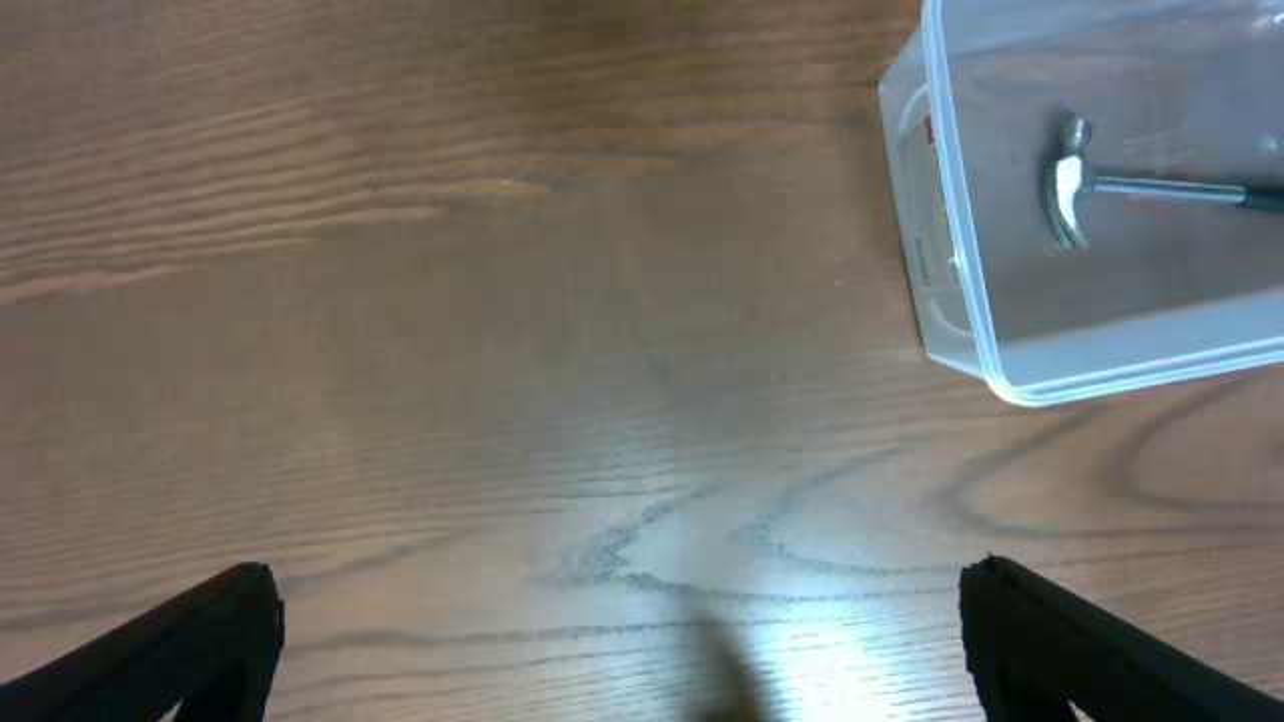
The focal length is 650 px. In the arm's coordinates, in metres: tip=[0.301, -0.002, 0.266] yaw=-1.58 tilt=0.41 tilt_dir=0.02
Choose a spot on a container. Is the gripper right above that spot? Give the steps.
Container: pixel (1144, 311)
Spot straight below the gripper: (651, 400)
Offset right in the picture ≈ 0.277 m
Offset up in the picture ≈ 0.053 m
Picture right, in the arm's axes = (cos(yaw), sin(yaw)) = (cos(-1.58), sin(-1.58)) = (-0.009, -1.000)
Picture up, in the arm's axes = (-sin(yaw), cos(yaw)) = (1.000, -0.009)
Move = offset right × picture right + offset up × picture up = 0.277 × (-0.009, -1.000) + 0.053 × (1.000, -0.009) = (0.051, -0.277) m
New position = tip + move = (0.301, -0.002) + (0.051, -0.277) = (0.352, -0.279) m
Distance to move = √(0.051² + (-0.277)²) = 0.282 m
Lined up (within 0.02 m)? 0.282 ≥ 0.02, so no
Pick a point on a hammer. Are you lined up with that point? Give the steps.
Hammer: pixel (1072, 179)
Spot straight below the gripper: (651, 400)
Offset right in the picture ≈ 0.227 m
Offset up in the picture ≈ 0.124 m
Picture right, in the arm's axes = (cos(yaw), sin(yaw)) = (cos(-1.58), sin(-1.58)) = (-0.009, -1.000)
Picture up, in the arm's axes = (-sin(yaw), cos(yaw)) = (1.000, -0.009)
Move = offset right × picture right + offset up × picture up = 0.227 × (-0.009, -1.000) + 0.124 × (1.000, -0.009) = (0.122, -0.228) m
New position = tip + move = (0.301, -0.002) + (0.122, -0.228) = (0.423, -0.230) m
Distance to move = √(0.122² + (-0.228)²) = 0.259 m
Lined up (within 0.02 m)? 0.259 ≥ 0.02, so no
